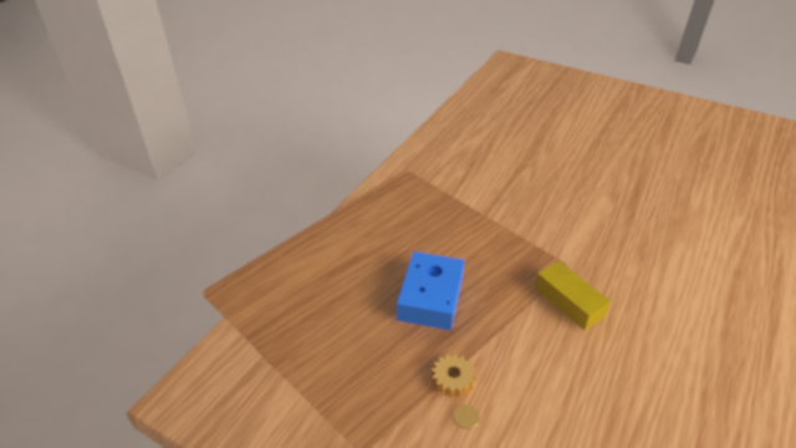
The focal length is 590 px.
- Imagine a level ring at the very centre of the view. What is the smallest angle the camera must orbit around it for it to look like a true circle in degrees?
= 49
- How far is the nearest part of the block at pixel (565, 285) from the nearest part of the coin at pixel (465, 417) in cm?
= 15.0
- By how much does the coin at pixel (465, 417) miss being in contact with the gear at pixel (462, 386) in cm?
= 0.8
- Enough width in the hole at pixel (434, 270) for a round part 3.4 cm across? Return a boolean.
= false
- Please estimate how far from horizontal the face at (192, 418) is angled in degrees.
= 0
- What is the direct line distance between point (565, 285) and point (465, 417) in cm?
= 18.2
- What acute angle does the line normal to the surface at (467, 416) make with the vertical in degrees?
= 0
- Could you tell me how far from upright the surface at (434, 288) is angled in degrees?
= 90
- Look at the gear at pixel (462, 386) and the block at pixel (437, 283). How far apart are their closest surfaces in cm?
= 3.8
